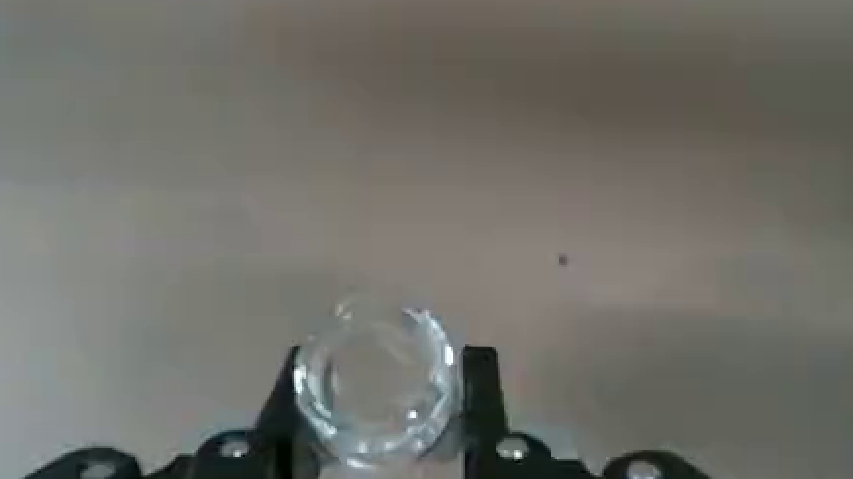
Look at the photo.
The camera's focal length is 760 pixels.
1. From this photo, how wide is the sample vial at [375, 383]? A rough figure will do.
The sample vial at [375, 383]: about 0.03 m.
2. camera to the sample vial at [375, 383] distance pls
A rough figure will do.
0.13 m or so.
